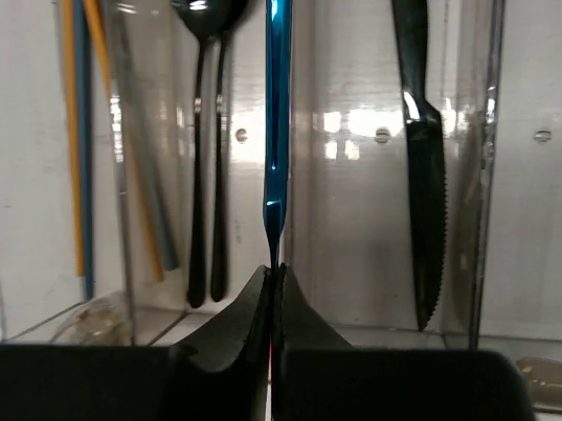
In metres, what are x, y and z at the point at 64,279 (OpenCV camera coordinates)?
(-0.148, 0.047, 0.281)

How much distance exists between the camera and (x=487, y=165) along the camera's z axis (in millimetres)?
157

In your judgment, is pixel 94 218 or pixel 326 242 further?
pixel 94 218

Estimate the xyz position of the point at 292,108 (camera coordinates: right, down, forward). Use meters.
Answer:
(0.007, -0.056, 0.228)

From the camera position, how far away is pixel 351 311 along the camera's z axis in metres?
0.237

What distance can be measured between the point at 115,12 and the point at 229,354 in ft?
0.777

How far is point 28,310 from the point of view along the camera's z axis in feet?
0.961

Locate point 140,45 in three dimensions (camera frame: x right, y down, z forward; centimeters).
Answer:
(-8.1, -9.5, 24.2)

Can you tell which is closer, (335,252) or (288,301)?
(288,301)

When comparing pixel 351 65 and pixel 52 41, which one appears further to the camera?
pixel 52 41

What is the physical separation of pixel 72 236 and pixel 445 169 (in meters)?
0.236

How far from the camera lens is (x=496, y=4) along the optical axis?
7.72 inches

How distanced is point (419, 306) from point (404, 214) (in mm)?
53

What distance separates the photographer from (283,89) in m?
0.109

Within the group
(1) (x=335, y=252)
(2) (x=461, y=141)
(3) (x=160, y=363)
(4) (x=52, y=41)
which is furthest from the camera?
(4) (x=52, y=41)

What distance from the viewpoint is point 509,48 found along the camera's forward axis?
0.200m

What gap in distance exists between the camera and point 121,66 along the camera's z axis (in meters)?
0.238

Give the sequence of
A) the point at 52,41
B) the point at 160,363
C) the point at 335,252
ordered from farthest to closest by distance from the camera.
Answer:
the point at 52,41 → the point at 335,252 → the point at 160,363

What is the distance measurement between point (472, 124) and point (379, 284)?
9.8 centimetres

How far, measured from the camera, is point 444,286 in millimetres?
222

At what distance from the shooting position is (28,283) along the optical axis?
28.9 centimetres

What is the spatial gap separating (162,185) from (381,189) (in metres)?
0.130

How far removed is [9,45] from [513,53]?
293 millimetres
